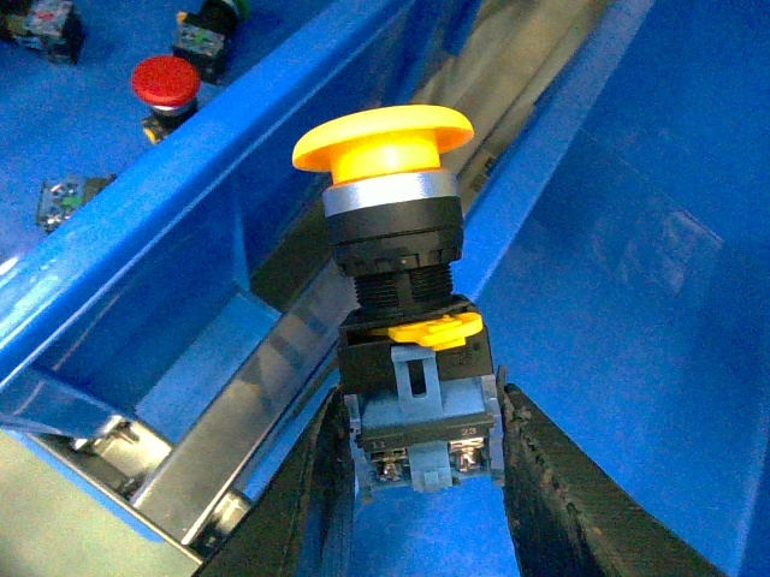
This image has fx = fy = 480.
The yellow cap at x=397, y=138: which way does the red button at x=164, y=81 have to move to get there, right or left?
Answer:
right
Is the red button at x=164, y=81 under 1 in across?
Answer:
no
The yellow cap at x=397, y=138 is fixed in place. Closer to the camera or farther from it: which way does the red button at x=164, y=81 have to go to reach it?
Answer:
closer
